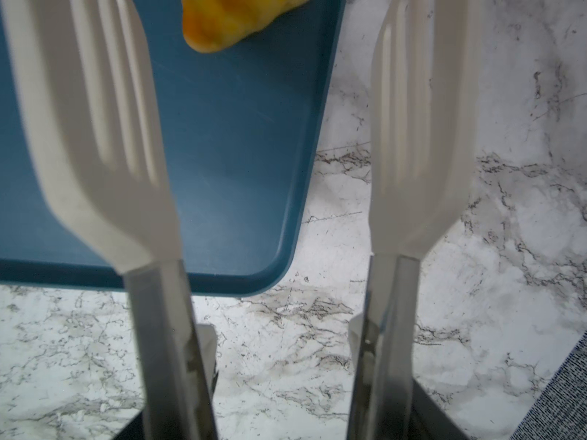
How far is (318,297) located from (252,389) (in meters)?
0.101

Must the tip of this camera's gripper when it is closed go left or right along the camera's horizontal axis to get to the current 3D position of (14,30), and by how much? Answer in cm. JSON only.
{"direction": "left", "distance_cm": 4.5}

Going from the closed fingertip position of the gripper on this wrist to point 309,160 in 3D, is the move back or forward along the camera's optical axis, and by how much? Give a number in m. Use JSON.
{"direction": "forward", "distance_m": 0.060}

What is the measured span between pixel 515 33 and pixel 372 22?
0.352ft

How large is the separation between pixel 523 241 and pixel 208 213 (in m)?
0.277

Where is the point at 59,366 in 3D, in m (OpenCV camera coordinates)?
(-0.173, 0.101, 0.185)

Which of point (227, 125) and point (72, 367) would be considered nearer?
point (227, 125)

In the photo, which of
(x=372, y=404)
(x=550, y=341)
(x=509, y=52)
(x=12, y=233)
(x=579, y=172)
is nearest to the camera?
(x=372, y=404)

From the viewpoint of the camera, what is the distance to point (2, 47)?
0.392 feet

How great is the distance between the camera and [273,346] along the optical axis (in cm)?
21.4

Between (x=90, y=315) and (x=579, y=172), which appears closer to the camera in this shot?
(x=90, y=315)

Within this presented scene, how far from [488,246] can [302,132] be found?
196mm

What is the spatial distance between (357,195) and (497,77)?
5.03 inches

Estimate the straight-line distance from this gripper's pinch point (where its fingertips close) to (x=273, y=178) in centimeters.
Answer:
10.1

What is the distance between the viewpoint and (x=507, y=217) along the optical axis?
216 millimetres

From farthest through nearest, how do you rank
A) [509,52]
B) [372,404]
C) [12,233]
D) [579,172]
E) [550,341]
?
[550,341] → [579,172] → [509,52] → [12,233] → [372,404]

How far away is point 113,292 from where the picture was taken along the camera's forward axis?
0.175 meters

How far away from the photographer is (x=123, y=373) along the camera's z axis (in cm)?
19.7

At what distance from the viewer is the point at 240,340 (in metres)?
0.207

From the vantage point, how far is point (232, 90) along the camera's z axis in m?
0.142

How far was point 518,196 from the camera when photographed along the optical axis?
211 millimetres

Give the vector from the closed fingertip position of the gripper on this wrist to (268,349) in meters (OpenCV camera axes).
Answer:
(-0.021, 0.056, 0.118)

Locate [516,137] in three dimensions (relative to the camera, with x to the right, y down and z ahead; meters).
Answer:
(0.177, -0.062, 0.193)

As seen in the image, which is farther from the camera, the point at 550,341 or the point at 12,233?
the point at 550,341

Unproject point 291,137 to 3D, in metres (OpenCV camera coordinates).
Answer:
(-0.001, -0.050, 0.158)

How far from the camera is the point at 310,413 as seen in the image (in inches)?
9.74

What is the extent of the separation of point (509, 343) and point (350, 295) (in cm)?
20.2
